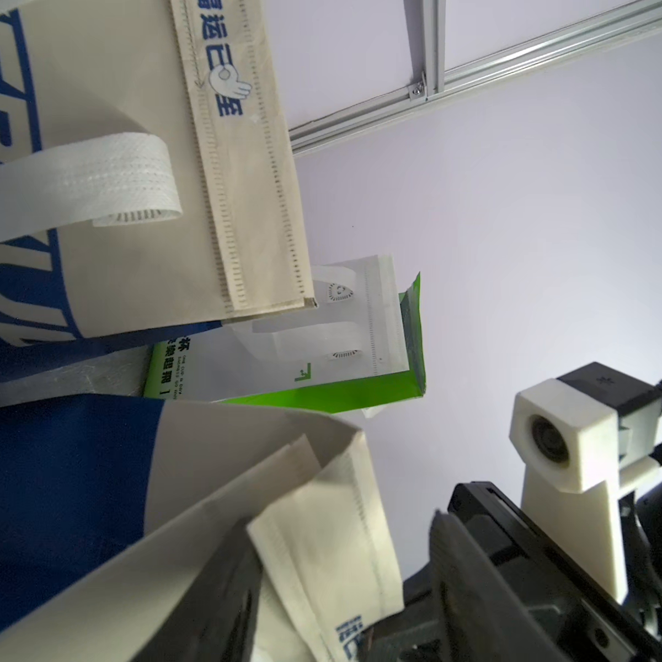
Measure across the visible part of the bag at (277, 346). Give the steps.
True span ≈ 25.9 cm
Endpoints: (150, 367), (420, 324)
Span in the image = √((420 − 150)² + (367 − 324)²) = 273 px
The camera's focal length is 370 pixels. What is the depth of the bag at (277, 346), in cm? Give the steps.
Depth = focal length × true span / span in the image = 370 × 25.9 / 273 = 35.1 cm
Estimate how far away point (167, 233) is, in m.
0.14
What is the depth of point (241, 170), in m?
0.15
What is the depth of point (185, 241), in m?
0.14
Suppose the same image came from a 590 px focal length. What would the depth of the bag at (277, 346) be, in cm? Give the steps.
Depth = focal length × true span / span in the image = 590 × 25.9 / 273 = 56.0 cm
